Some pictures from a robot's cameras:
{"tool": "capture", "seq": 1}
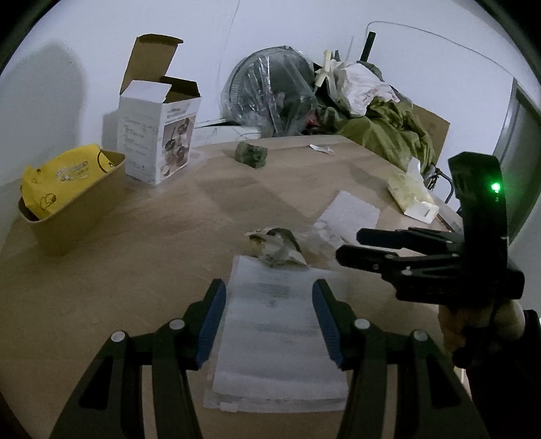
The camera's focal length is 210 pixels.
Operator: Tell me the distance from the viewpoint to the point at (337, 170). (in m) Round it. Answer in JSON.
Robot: {"estimate_m": 0.45}
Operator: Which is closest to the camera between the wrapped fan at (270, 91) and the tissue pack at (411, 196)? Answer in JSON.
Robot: {"estimate": "tissue pack"}
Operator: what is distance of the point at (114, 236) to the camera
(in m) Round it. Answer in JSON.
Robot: {"estimate_m": 0.19}
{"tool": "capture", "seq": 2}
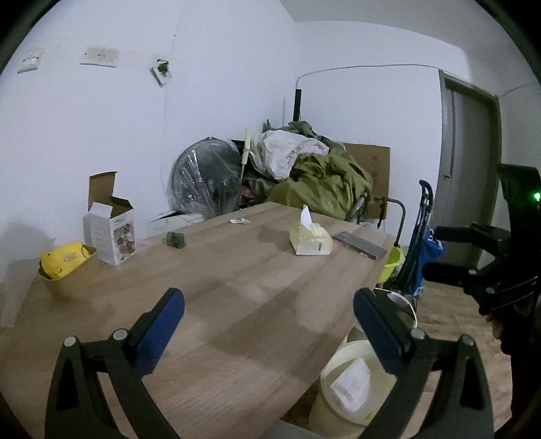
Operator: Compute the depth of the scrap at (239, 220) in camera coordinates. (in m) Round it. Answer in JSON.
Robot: {"estimate_m": 0.74}
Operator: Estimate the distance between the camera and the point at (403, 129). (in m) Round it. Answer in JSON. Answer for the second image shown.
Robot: {"estimate_m": 1.52}
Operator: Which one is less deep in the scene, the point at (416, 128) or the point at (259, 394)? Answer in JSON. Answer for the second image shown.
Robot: {"estimate": "point at (259, 394)"}
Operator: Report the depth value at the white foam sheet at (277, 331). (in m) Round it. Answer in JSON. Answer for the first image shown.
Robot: {"estimate_m": 0.16}
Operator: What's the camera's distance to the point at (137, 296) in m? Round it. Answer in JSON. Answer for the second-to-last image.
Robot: {"estimate_m": 0.15}
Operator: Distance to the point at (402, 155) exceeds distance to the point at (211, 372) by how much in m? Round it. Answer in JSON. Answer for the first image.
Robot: {"estimate_m": 0.51}
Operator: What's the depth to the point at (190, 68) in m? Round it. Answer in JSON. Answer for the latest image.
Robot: {"estimate_m": 0.73}
